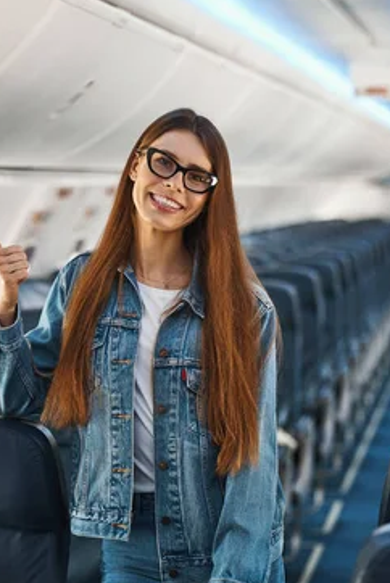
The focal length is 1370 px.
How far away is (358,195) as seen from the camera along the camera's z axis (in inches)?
1217

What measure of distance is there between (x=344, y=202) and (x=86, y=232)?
18.7 m

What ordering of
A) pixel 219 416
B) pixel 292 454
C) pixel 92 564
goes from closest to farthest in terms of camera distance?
pixel 219 416 → pixel 92 564 → pixel 292 454

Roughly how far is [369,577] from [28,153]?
21.1 feet

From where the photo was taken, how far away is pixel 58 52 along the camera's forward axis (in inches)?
286

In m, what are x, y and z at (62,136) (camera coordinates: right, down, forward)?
(-0.85, -1.00, 8.90)

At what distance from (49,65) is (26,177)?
5.72 feet

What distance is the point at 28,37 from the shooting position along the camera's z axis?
6693 millimetres

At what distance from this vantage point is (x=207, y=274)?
10.3ft

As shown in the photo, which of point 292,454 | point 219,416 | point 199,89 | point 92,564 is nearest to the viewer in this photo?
point 219,416

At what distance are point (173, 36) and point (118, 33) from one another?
32.8 inches

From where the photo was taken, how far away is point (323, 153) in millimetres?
20178

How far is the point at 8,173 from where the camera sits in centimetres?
867

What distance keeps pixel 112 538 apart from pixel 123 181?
2.75 feet

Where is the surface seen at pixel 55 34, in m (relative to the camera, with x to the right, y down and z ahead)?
(-0.70, -1.29, 6.96)

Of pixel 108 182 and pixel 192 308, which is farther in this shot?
pixel 108 182

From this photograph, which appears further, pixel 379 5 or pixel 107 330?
pixel 379 5

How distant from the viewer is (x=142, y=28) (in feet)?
25.8

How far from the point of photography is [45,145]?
8786 millimetres

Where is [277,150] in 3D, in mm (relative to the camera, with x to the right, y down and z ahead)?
(983, -1667, 16265)

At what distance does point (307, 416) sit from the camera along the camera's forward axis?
29.6 feet

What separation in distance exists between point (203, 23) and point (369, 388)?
6.91 meters

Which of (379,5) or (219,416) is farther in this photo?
(379,5)
